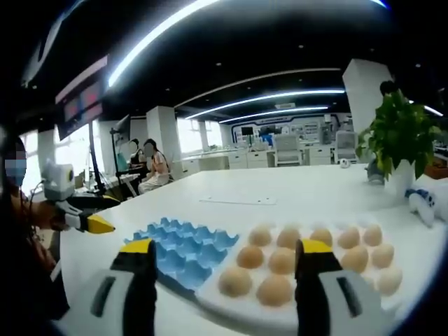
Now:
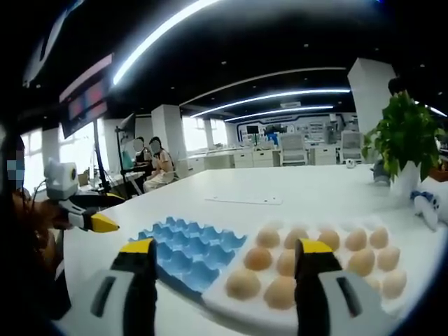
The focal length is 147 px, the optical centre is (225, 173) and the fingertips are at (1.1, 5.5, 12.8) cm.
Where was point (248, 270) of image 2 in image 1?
[240, 268]
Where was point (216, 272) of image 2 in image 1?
[209, 271]
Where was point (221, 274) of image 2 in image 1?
[214, 273]
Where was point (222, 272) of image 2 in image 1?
[215, 270]
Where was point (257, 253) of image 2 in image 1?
[249, 251]
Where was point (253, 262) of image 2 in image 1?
[245, 260]
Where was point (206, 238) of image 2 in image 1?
[200, 237]
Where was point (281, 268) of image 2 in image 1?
[273, 266]
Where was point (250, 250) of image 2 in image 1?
[242, 249]
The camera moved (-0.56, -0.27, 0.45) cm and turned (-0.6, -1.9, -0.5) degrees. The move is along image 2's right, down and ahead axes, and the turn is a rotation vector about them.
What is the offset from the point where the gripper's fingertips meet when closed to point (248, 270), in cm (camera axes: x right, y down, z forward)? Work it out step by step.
Same point in image 1: (240, 268)
Lens distortion: too large to triangulate
Depth by eye ≈ 16.5 cm
Right of the camera ≈ 3.0 cm
Down from the camera ≈ 13.1 cm
From the fingertips = (right, down, depth) - fingertips = (3.0, 13.1, 16.5) - (1.1, 5.5, 12.8) = (1.9, 7.6, 3.7) cm
If I closed now, would that point be between the fingertips? no
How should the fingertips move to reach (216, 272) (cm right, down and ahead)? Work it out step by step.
Same point in image 1: (209, 271)
Lens distortion: too large to triangulate
Depth by eye ≈ 17.3 cm
Right of the camera ≈ -1.3 cm
Down from the camera ≈ 14.1 cm
From the fingertips = (right, down, depth) - fingertips = (-1.3, 14.1, 17.3) - (1.1, 5.5, 12.8) = (-2.4, 8.6, 4.5) cm
If I closed now, would that point be between the fingertips? no
